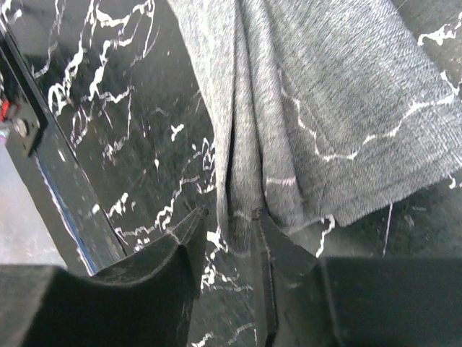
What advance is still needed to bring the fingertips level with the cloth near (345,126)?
about 2.6 centimetres
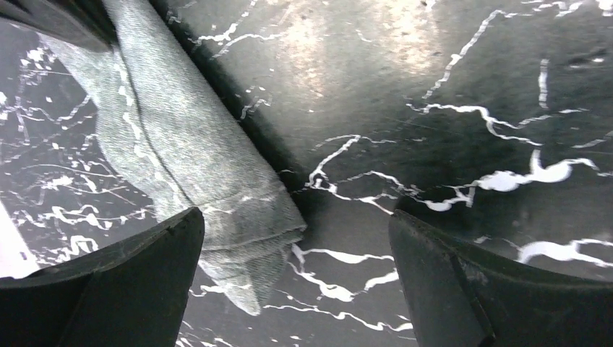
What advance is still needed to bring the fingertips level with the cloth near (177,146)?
about 3.3 centimetres
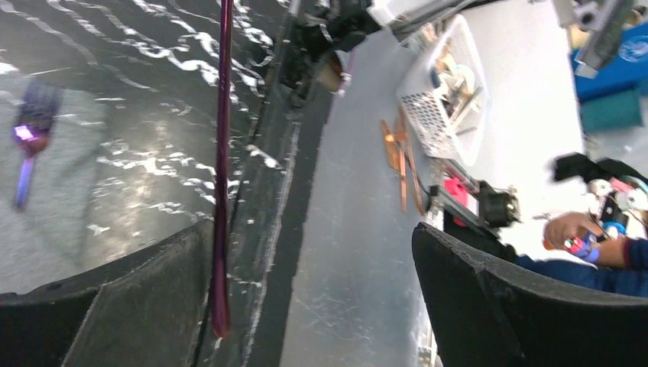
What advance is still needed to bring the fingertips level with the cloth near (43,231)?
about 6.1 centimetres
